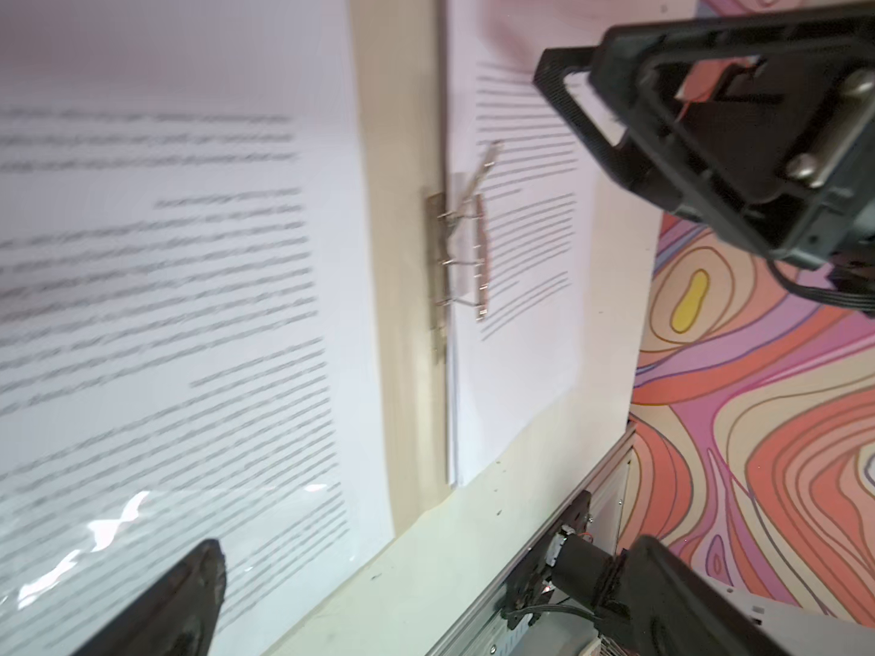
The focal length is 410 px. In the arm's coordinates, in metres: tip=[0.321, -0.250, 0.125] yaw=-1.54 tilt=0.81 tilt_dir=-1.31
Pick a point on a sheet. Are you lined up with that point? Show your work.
Sheet: pixel (110, 351)
Spot straight below the gripper: (218, 406)
Gap right in the picture ≈ -0.031 m
Gap up in the picture ≈ 0.031 m
Picture right, in the arm's axes = (cos(yaw), sin(yaw)) = (cos(-1.54), sin(-1.54)) = (0.031, -1.000)
Picture up, in the arm's axes = (-sin(yaw), cos(yaw)) = (1.000, 0.031)
Move = gap right * picture right + gap up * picture up = -0.031 * (0.031, -1.000) + 0.031 * (1.000, 0.031) = (0.030, 0.032) m
Goal = tip + move = (0.321, -0.250) + (0.030, 0.032) = (0.351, -0.218) m
Length of the move = sqrt(0.030^2 + 0.032^2) = 0.044 m
Lined up (within 0.02 m)? 0.044 >= 0.02, so no
